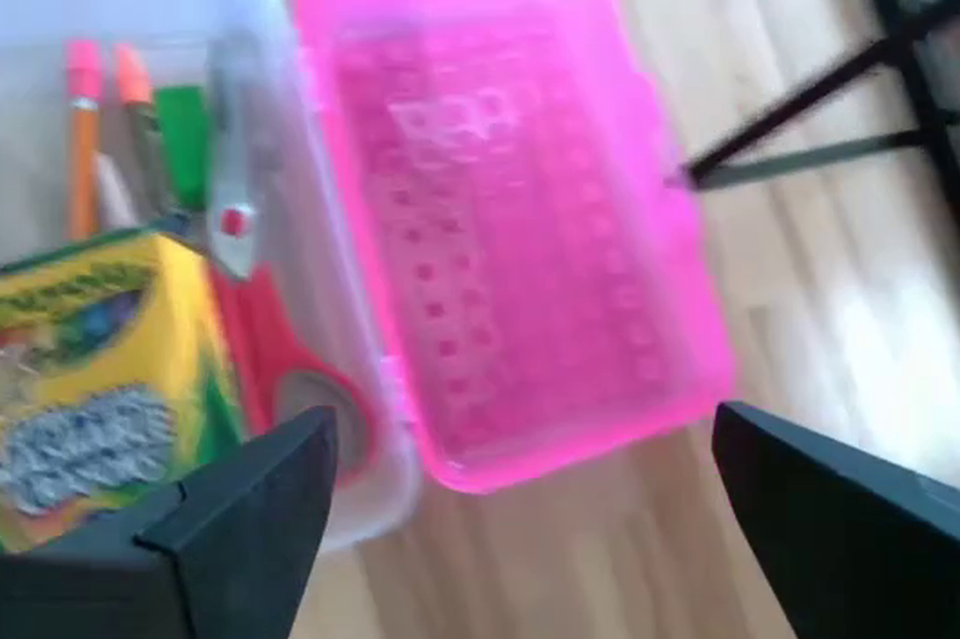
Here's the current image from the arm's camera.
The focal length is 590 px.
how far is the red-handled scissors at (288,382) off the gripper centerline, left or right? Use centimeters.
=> 8.4 centimeters to the left
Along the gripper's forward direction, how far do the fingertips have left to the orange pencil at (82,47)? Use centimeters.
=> about 15.8 centimeters
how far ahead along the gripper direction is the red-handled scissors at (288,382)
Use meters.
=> about 0.110 meters
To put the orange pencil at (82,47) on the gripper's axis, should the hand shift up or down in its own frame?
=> up
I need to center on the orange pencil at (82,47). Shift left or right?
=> left
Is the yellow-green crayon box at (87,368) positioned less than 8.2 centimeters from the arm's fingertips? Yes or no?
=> no
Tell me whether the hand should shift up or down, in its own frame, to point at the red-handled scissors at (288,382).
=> down
